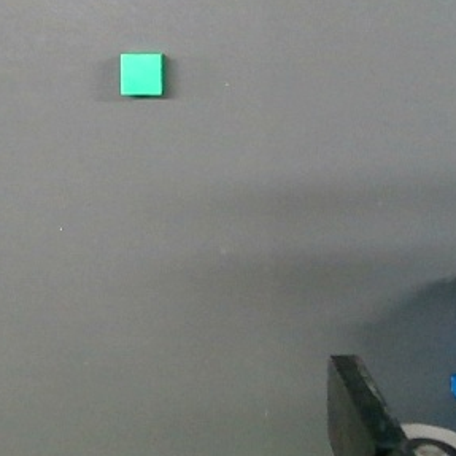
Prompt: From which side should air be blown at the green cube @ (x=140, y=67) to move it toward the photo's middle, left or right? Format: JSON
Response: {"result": "left"}

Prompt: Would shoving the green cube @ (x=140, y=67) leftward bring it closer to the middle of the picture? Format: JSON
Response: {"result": "no"}

